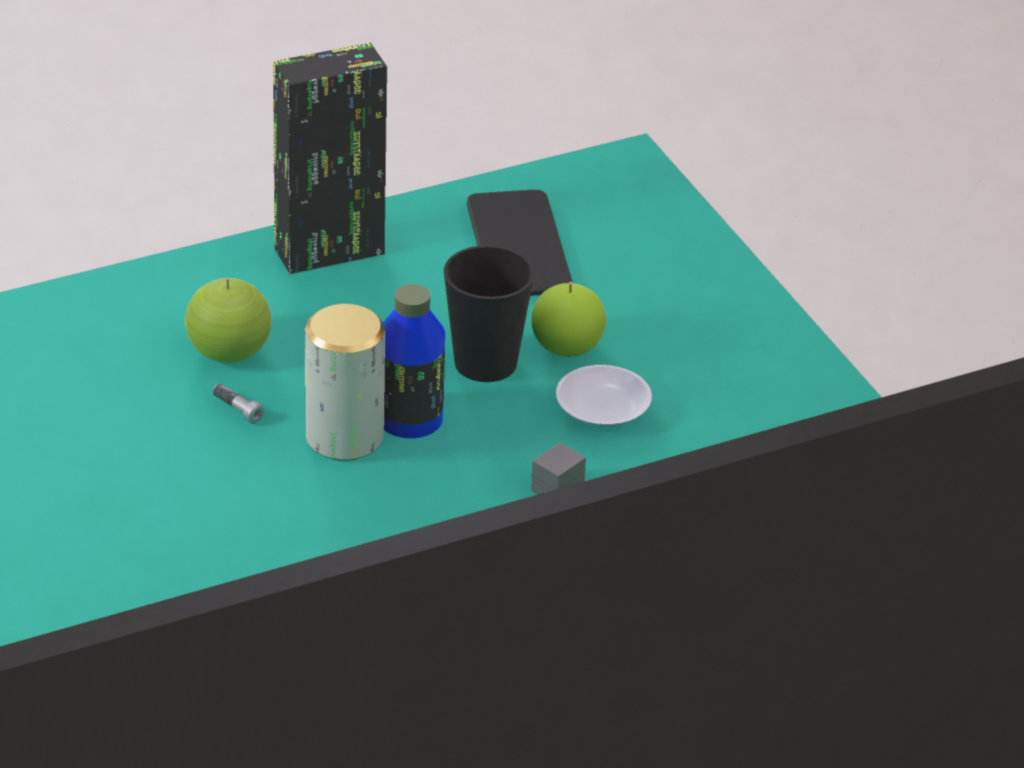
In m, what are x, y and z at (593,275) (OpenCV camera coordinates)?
(0.074, -0.098, 3.328)

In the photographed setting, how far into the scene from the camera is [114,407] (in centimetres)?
315.3

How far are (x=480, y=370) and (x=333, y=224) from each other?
21.7 centimetres

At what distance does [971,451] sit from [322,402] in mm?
854

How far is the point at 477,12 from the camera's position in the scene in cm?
524.7

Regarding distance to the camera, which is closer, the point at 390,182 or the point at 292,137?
the point at 292,137

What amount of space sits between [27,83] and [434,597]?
2976mm

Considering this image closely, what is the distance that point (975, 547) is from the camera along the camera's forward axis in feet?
7.88

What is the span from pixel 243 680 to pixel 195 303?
1.04 metres

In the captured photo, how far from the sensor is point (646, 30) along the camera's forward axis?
5224 mm

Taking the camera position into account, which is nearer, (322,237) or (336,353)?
(336,353)

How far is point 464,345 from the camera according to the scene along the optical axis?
317.6cm

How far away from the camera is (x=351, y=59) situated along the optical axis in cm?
322.3

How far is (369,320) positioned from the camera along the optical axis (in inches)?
120.48

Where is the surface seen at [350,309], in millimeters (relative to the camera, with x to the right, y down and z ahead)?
(-135, -62, 3072)

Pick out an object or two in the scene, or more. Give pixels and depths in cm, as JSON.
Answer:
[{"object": "block", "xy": [557, 469], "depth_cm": 305.5}, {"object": "phone", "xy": [522, 231], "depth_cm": 336.5}]

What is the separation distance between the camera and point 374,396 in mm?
3074

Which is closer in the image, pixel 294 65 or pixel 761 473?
pixel 761 473
